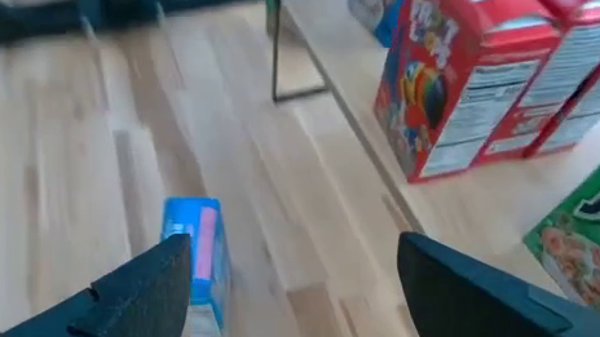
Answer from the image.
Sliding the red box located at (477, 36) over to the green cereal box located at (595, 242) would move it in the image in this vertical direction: down.
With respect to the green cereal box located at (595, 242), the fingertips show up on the left side of the frame.
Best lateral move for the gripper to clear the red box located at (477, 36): left.
